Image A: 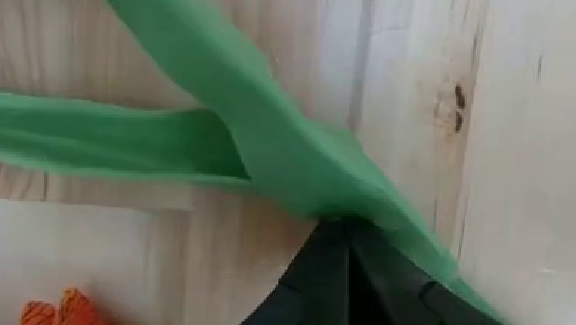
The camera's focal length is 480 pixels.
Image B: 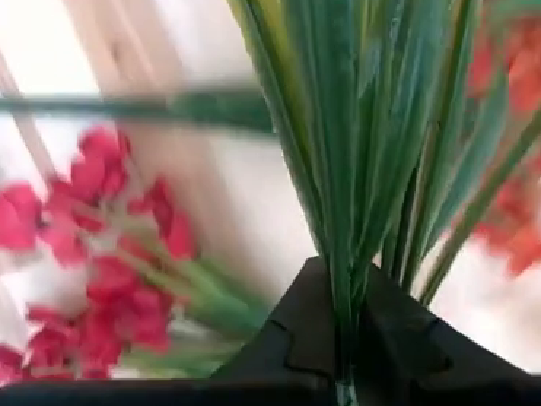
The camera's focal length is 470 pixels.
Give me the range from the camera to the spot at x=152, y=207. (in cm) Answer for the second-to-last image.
10.0 cm
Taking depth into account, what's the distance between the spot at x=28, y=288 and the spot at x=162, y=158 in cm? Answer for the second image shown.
9.7 cm
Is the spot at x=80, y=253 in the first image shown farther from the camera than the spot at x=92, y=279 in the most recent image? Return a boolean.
False
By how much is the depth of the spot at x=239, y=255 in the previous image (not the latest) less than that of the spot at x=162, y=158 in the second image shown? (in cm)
12.0 cm
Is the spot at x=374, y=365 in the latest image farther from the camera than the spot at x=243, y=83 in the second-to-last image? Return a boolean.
False
